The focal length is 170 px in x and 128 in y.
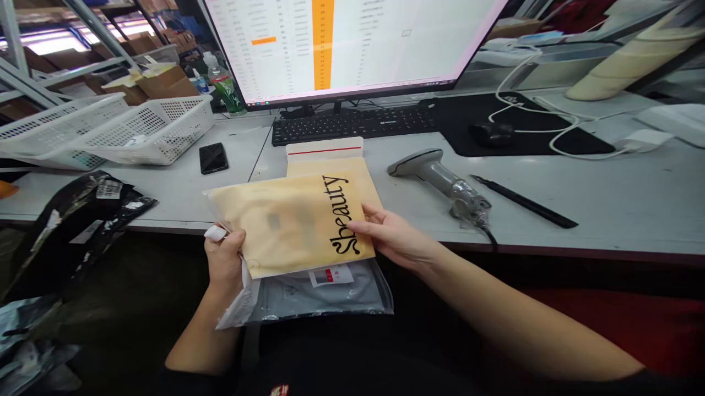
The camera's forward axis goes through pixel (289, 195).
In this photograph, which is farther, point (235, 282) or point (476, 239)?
point (476, 239)

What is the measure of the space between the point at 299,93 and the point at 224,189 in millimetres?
434

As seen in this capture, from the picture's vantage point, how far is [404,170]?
0.337m

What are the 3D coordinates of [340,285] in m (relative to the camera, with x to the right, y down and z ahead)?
(0.087, 0.202, 0.295)

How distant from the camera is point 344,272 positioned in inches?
10.44

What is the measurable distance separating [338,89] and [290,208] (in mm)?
460

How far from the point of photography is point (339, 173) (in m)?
0.257

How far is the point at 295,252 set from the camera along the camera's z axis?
0.787ft

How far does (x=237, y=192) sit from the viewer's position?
24.2 cm

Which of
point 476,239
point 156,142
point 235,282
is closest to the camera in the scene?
point 235,282

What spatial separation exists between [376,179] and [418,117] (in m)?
0.290

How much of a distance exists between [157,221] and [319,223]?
371mm

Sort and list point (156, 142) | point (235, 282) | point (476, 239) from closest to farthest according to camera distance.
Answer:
point (235, 282) → point (476, 239) → point (156, 142)

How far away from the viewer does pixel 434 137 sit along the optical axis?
0.430 m

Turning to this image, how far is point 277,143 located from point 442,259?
0.479m

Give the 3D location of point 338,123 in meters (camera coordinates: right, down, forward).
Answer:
(0.142, -0.277, 0.499)

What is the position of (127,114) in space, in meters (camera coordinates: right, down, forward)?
(-0.577, -0.388, 0.619)

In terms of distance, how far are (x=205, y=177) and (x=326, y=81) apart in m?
0.452

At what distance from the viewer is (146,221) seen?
401mm

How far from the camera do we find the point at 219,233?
241 millimetres

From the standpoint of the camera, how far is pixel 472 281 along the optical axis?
19.3 cm

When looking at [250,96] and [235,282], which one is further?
[250,96]
